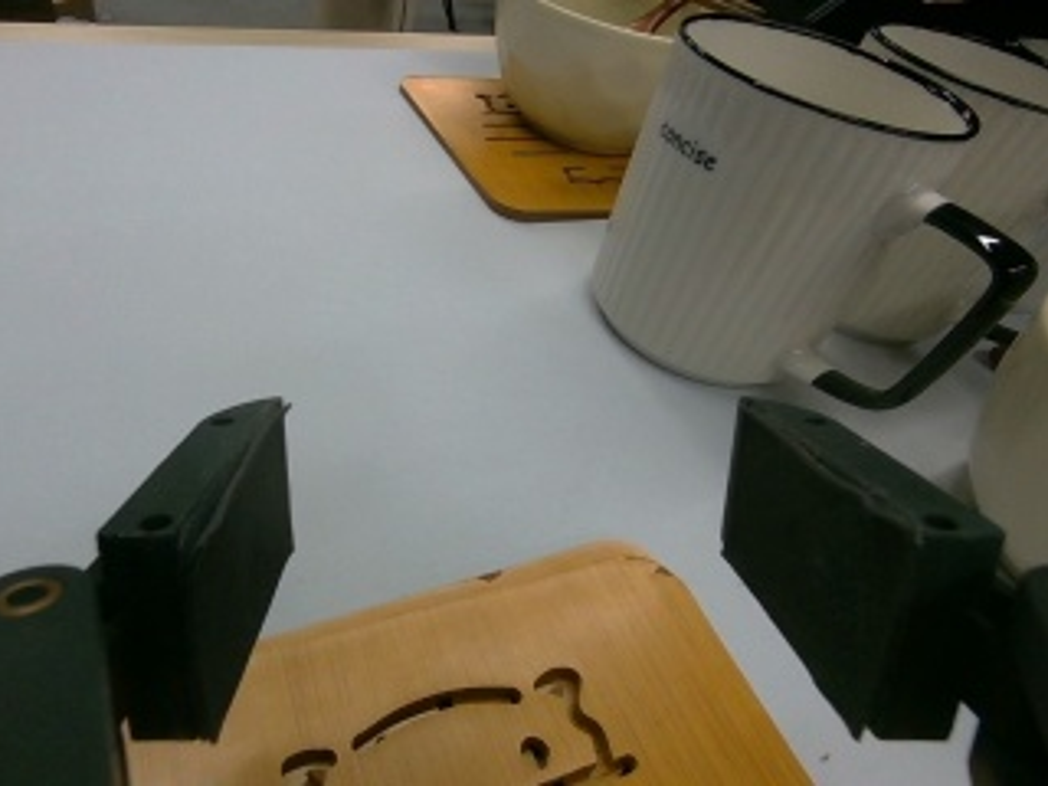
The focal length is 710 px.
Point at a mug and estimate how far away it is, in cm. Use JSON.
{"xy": [800, 139], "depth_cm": 18.4}
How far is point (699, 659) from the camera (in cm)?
15.8
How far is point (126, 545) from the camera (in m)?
0.067
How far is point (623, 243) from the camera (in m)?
0.241
